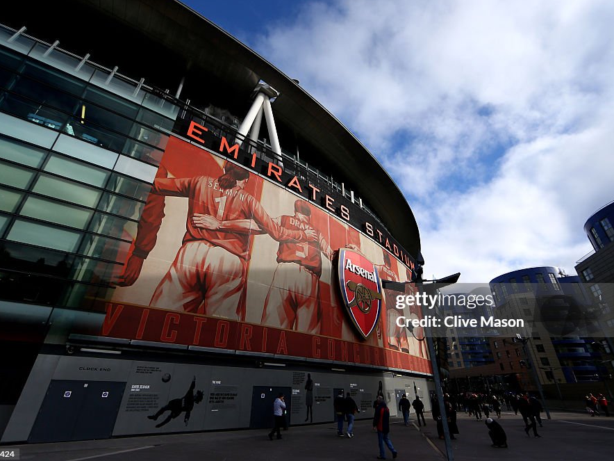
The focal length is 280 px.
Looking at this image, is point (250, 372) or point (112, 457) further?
point (250, 372)

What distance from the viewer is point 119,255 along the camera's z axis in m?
14.3

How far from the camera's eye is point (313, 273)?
22077 millimetres

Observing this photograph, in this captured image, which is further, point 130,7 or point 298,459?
point 130,7

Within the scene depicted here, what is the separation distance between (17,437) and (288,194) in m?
18.8

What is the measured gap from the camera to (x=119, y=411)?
12.4 m

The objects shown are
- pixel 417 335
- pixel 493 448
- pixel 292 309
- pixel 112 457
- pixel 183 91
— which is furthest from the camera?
pixel 417 335

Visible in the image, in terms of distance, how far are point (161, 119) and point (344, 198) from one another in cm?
1821

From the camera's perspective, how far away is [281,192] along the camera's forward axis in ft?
74.9

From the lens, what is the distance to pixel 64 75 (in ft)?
53.5

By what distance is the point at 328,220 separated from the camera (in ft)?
85.1

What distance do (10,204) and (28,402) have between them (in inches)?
321

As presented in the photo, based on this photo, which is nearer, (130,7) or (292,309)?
(292,309)

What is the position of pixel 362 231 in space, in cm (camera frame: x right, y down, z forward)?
(616, 10, 3043)

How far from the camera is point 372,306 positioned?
2549cm

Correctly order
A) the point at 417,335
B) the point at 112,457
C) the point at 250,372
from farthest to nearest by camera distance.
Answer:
the point at 417,335 → the point at 250,372 → the point at 112,457

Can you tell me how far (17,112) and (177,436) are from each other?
17119mm

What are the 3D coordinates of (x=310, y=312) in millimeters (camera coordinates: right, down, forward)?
(325, 5986, 20467)

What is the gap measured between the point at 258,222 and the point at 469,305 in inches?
2173

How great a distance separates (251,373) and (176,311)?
5.63 meters

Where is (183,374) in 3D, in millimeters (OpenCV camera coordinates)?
(-6198, 7239, 14332)

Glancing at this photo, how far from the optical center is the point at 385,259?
1293 inches

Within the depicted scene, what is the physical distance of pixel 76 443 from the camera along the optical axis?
10.8m
